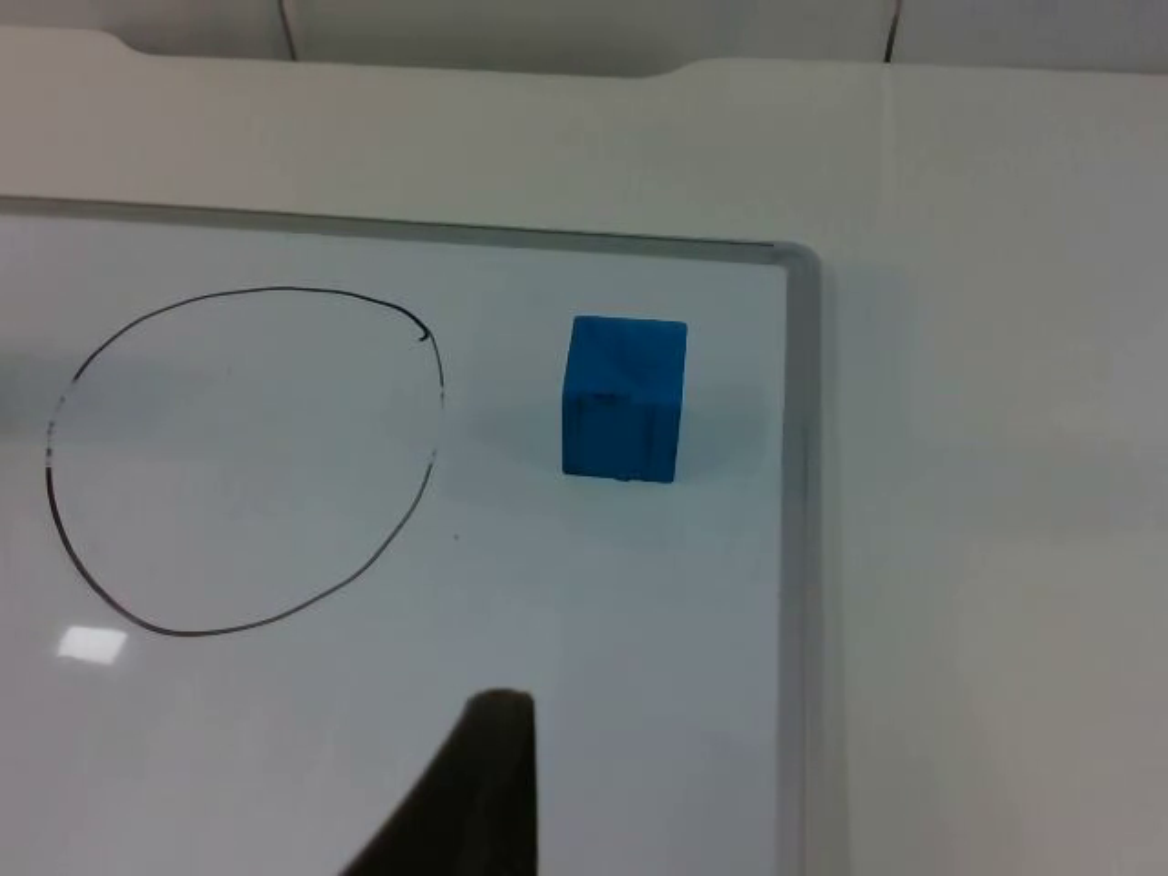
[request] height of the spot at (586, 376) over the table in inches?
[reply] about 2.1 in
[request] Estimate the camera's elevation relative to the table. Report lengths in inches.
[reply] about 14.6 in
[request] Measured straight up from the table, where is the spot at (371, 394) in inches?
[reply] about 0.0 in
